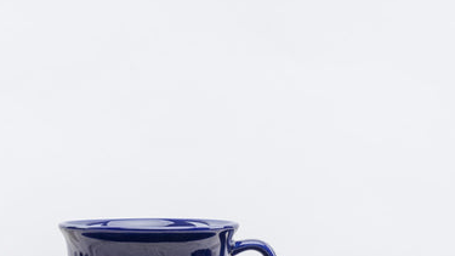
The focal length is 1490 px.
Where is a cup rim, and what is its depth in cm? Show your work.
Position in the image: (149, 225)
Edges: (60, 225), (237, 225)
Apparent size = 237 - 60 = 177 px
Actual size ~ 9.2 cm
Distance from the camera = focal length * actual size / apparent size = 1490 * 9.2 / 177 = 77.4 cm
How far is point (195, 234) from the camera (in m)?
0.735
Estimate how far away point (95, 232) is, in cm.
73.5
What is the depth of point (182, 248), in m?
0.735
